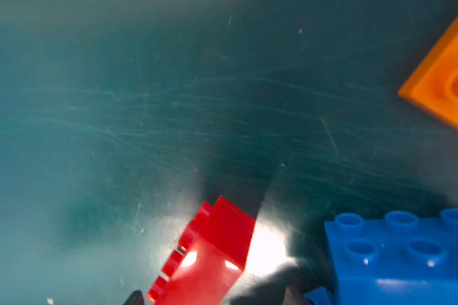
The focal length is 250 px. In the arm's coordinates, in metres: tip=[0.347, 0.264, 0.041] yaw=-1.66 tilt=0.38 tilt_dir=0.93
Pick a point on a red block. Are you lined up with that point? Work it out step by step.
Red block: at (201, 269)
Spot straight below the gripper: (206, 301)
Gap right in the image ~ -0.001 m
Gap up in the image ~ 0.014 m
Image right, in the arm's axes = (cos(yaw), sin(yaw)) = (cos(-1.66), sin(-1.66)) = (-0.089, -0.996)
Image up, in the arm's axes = (-sin(yaw), cos(yaw)) = (0.996, -0.089)
Move = gap right * image right + gap up * image up = -0.001 * (-0.089, -0.996) + 0.014 * (0.996, -0.089) = (0.014, 0.000) m
New position = tip + move = (0.347, 0.264) + (0.014, 0.000) = (0.361, 0.264) m
Length of the move = sqrt(0.014**2 + 0.000**2) = 0.014 m
Lined up (within 0.02 m)? 0.014 < 0.02, so yes
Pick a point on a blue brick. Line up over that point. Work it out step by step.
Blue brick: at (434, 278)
Spot straight below the gripper: (206, 301)
Gap right in the image ~ 0.065 m
Gap up in the image ~ 0.029 m
Image right, in the arm's axes = (cos(yaw), sin(yaw)) = (cos(-1.66), sin(-1.66)) = (-0.089, -0.996)
Image up, in the arm's axes = (-sin(yaw), cos(yaw)) = (0.996, -0.089)
Move = gap right * image right + gap up * image up = 0.065 * (-0.089, -0.996) + 0.029 * (0.996, -0.089) = (0.023, -0.067) m
New position = tip + move = (0.347, 0.264) + (0.023, -0.067) = (0.370, 0.197) m
Length of the move = sqrt(0.023**2 + (-0.067)**2) = 0.071 m
Lined up already (within 0.02 m)? 0.071 >= 0.02, so no
